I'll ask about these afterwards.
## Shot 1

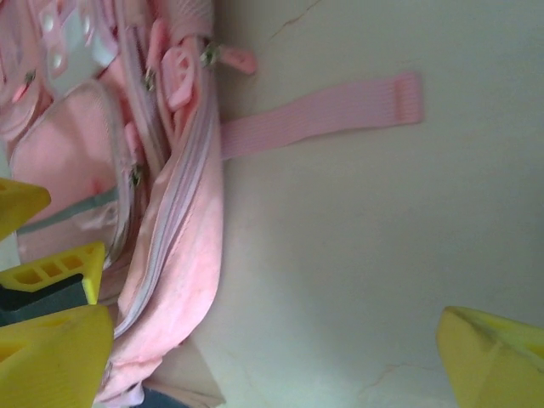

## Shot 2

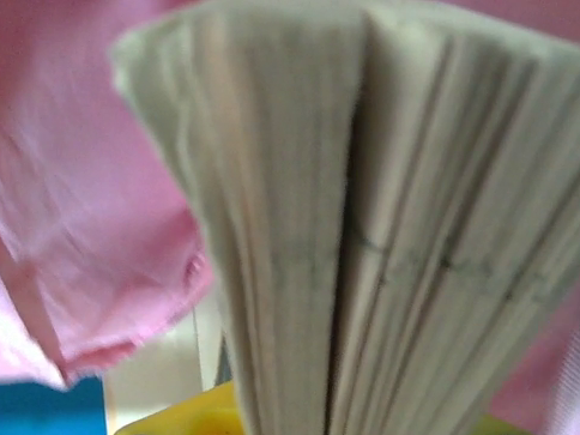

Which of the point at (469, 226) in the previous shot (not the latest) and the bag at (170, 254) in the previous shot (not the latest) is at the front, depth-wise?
The point at (469, 226) in the previous shot (not the latest).
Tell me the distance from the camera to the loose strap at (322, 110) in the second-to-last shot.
19.9 cm.
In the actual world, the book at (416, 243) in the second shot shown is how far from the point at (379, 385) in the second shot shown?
1.7 cm.
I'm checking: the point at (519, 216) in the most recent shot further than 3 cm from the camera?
Yes.
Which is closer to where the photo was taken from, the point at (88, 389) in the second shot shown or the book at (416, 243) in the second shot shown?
The book at (416, 243) in the second shot shown.
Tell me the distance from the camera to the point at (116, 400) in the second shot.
68.6 cm.
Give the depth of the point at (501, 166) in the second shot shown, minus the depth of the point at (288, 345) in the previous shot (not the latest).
-17.0 cm.
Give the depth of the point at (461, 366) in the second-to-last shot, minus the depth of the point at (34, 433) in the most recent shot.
-55.3 cm.
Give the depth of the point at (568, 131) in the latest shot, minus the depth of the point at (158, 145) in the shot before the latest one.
-17.8 cm.
